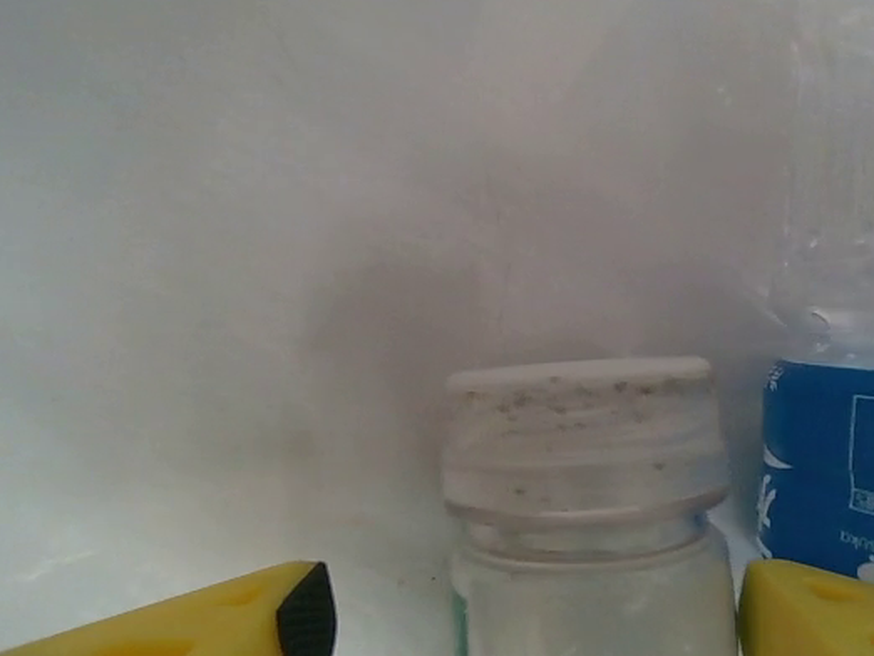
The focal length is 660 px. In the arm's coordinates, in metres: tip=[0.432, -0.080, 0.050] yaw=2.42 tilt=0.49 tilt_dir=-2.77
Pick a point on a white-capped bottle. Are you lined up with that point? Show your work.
White-capped bottle: at (581, 501)
Going straight down, the gripper lands at: (534, 593)
Gap right in the picture ≈ 0.004 m
Gap up in the picture ≈ 0.017 m
Picture right, in the arm's axes = (cos(yaw), sin(yaw)) = (cos(2.42), sin(2.42)) = (-0.751, 0.661)
Picture up, in the arm's axes = (-sin(yaw), cos(yaw)) = (-0.661, -0.751)
Move = gap right · picture right + gap up · picture up = 0.004 · (-0.751, 0.661) + 0.017 · (-0.661, -0.751) = (-0.014, -0.010) m
Target = tip + move = (0.432, -0.080) + (-0.014, -0.010) = (0.418, -0.090) m
Length of the move = √((-0.014)² + (-0.010)²) = 0.017 m
Lined up (within 0.02 m)? 0.017 < 0.02, so yes
